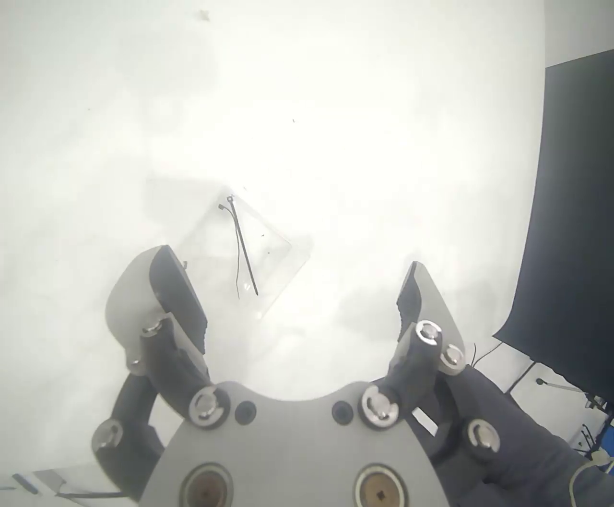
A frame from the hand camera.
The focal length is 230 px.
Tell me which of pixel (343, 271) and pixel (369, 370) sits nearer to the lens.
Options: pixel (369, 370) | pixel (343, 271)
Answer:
pixel (343, 271)
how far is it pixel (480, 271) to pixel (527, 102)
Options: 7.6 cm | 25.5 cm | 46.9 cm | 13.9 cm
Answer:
25.5 cm
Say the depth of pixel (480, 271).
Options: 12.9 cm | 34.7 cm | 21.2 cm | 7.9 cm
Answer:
34.7 cm
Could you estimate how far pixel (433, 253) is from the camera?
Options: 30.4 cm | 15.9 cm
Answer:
30.4 cm
